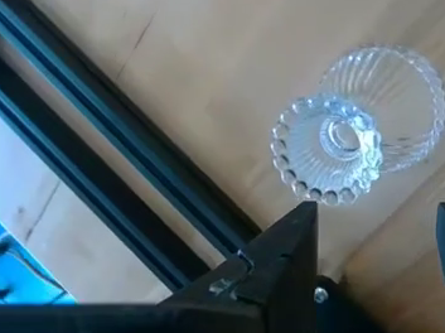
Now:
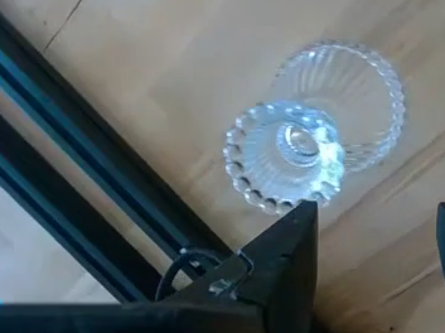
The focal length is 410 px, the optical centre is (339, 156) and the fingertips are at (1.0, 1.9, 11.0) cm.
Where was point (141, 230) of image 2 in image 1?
[203, 237]
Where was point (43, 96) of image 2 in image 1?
[116, 118]
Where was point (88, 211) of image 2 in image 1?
[157, 222]
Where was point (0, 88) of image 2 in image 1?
[82, 115]
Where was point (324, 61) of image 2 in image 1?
[362, 63]
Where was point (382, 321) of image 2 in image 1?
[440, 322]
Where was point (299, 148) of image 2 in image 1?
[341, 144]
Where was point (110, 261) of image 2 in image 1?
[177, 268]
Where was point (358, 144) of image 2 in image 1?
[399, 138]
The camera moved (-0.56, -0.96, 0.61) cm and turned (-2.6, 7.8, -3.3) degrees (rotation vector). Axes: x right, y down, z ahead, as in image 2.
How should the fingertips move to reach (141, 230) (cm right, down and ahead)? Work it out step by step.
Match in image 1: (203, 237)
Lens distortion: small
Corrected for the turn = (203, 237) rotated by (2.6, -7.8, 3.3) degrees = (135, 212)
Disparity in y = 212 - 230 = -18 px
Pixels from centre = 212 - 156 = 56 px
Depth = (focal length × move down - pixels from centre × move ahead) / disparity = (410 × (-0.96) - 56 × 0.61) / (-18) = (-393.6 - 34.16) / (-18) = -427.76 / (-18) = 23.8 cm
Right of the camera = (x - centre x) × depth / focal length = (141 - 339) × 23.8 / 410 = -11.5 cm
Down from the camera = (y - centre y) × depth / focal length = (230 - 156) × 23.8 / 410 = 4.3 cm
From the fingertips = (right, down, depth) - fingertips = (-11.5, 4.3, 23.8) - (1.0, 1.9, 11.0) = (-12.5, 2.4, 12.8) cm
Between the fingers? no
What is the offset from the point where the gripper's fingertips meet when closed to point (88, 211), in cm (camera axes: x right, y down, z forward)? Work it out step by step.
Match in image 1: (157, 222)
Lens distortion: small
Corrected for the turn = (157, 222) rotated by (2.6, -7.8, 3.3) degrees = (83, 194)
Disparity in y = 194 - 211 = -17 px
Pixels from centre = 194 - 156 = 38 px
Depth = (focal length × move down - pixels from centre × move ahead) / disparity = (410 × (-0.96) - 38 × 0.61) / (-17) = (-393.6 - 23.18) / (-17) = -416.78 / (-17) = 24.5 cm
Right of the camera ≈ -15.2 cm
Down from the camera ≈ 3.3 cm
From the fingertips = (right, down, depth) - fingertips = (-15.2, 3.3, 24.5) - (1.0, 1.9, 11.0) = (-16.2, 1.4, 13.5) cm
Between the fingers? no
